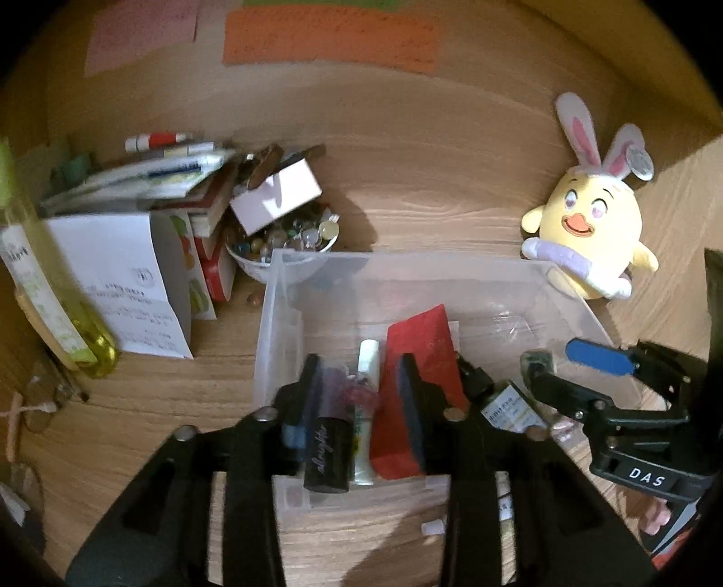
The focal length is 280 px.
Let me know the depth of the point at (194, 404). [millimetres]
The depth is 169 millimetres.
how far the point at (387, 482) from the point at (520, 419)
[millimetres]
Looks like 94 millimetres.
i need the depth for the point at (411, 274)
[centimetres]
21.0 centimetres or so.
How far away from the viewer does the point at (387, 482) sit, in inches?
Roughly 5.8 inches from the viewpoint.
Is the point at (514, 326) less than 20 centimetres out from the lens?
No.
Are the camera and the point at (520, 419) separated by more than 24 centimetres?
No.
